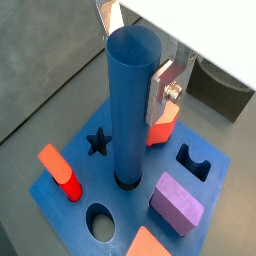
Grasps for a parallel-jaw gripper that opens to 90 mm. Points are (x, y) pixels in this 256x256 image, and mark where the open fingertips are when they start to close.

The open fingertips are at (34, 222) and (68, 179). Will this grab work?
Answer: No

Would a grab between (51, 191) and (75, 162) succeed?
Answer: Yes

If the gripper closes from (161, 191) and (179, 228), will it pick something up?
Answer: No

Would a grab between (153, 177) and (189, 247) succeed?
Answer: Yes

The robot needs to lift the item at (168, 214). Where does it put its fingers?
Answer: [[140, 203], [205, 210]]

